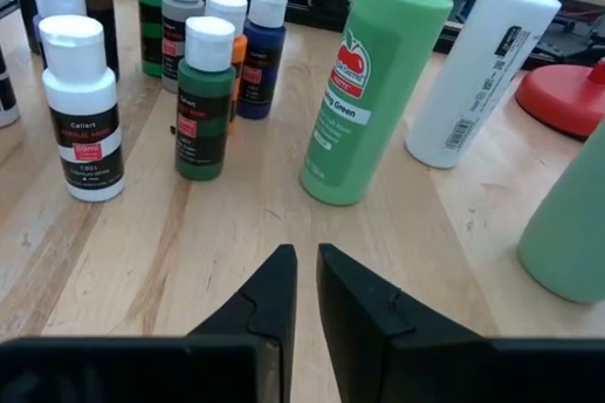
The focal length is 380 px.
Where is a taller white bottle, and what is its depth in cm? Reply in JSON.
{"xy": [516, 6], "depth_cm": 23.8}
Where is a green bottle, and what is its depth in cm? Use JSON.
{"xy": [401, 8], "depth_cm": 18.0}
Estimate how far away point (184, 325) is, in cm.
18.2
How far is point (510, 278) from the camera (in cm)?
24.3
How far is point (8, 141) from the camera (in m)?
0.253
